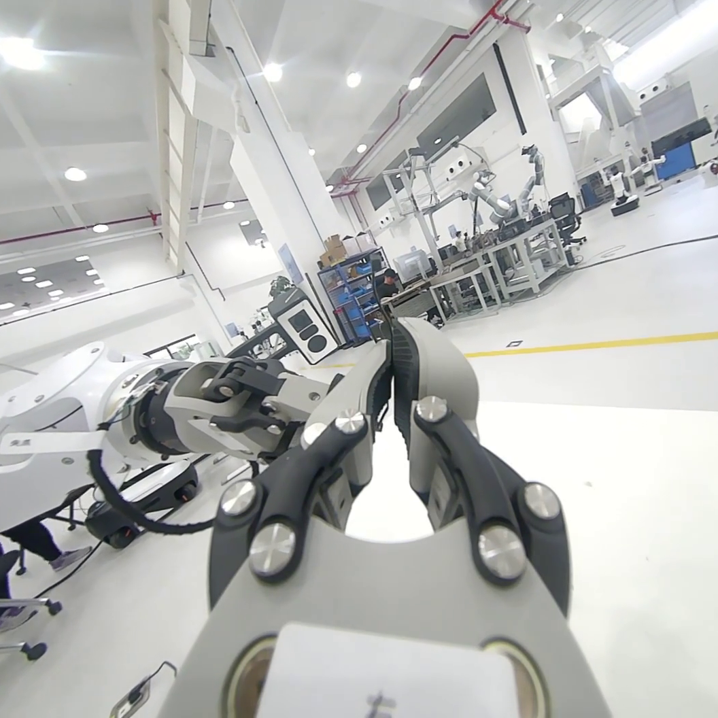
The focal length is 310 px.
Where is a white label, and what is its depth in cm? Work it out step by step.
Position in the image: (321, 672)
Opposite edges: (269, 670), (513, 670)
Size in the image = 513 - 269 = 244 px
Real size: about 3.6 cm
Depth = focal length * real size / size in the image = 310 * 3.6 / 244 = 4.6 cm
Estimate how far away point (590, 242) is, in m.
5.09
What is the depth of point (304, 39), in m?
4.70
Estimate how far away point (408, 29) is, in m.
5.36
